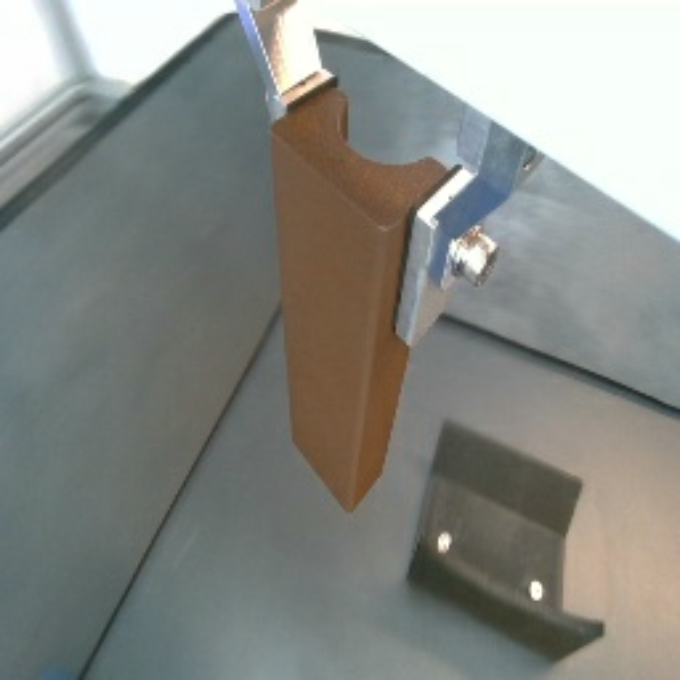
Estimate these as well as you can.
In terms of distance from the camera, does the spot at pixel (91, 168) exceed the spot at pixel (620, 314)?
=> No
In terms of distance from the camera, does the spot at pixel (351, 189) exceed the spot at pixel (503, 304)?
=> No
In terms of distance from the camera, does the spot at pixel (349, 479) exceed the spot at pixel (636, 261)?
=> No
